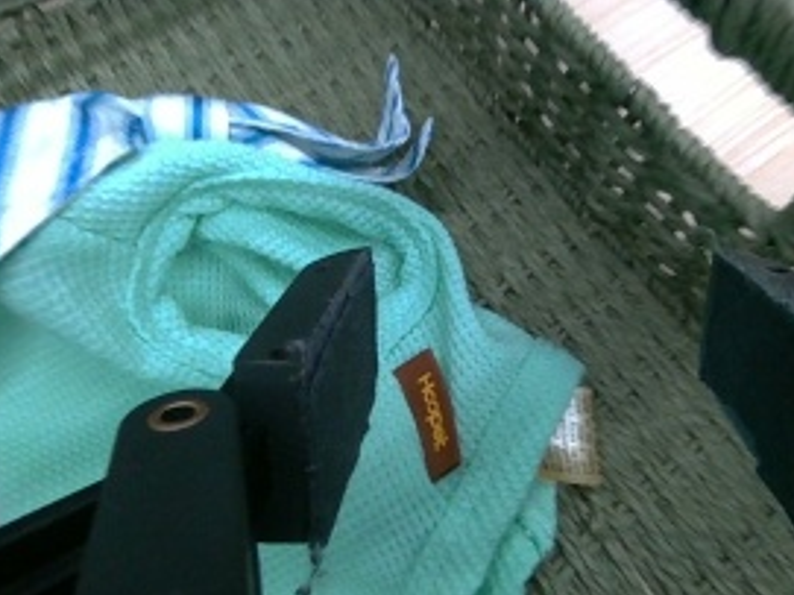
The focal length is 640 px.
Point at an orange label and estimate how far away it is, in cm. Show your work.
Pixel: (420, 376)
Edges: (414, 360), (450, 471)
Apparent span = sqrt((450 - 414)^2 + (471 - 360)^2) = 117 px
Actual span ≈ 3.0 cm
Distance from the camera = focal length * actual span / apparent span = 640 * 3.0 / 117 = 16.4 cm
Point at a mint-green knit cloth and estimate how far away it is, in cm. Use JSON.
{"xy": [109, 320], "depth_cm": 15.4}
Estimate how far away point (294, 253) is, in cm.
17.1
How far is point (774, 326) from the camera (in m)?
0.082
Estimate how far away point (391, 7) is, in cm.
24.2
